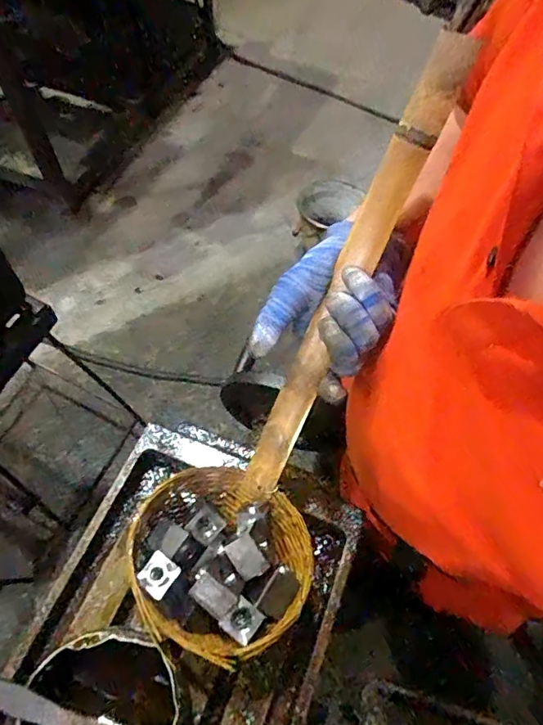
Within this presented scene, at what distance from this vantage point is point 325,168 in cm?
210.4

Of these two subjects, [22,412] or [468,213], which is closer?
[468,213]

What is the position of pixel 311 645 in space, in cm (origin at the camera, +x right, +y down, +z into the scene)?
(3.6, 24.8, 41.9)

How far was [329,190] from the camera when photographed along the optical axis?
5.534 ft

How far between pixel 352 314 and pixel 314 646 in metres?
0.294

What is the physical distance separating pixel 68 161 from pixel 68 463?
1383 mm

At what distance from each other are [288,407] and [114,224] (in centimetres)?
164.1

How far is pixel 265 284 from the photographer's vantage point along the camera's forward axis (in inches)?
67.28

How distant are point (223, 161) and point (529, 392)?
2044 millimetres

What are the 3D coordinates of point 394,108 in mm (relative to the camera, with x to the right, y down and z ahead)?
(629, -1297, 2438)

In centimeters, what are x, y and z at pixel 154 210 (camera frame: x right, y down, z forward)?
(-45.7, -59.5, 187.2)

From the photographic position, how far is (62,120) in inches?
78.80

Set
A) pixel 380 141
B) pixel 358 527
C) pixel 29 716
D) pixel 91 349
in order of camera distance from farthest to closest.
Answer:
1. pixel 380 141
2. pixel 91 349
3. pixel 358 527
4. pixel 29 716

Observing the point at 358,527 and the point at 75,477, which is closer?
the point at 358,527

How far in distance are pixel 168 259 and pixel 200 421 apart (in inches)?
25.74

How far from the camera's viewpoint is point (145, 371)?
4.939 ft

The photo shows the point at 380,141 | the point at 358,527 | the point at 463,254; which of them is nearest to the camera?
the point at 463,254

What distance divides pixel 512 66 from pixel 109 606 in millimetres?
486

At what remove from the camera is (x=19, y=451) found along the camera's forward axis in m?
1.344

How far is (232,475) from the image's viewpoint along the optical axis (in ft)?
1.364

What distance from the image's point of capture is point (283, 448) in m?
0.403

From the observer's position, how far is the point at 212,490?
1.359 ft
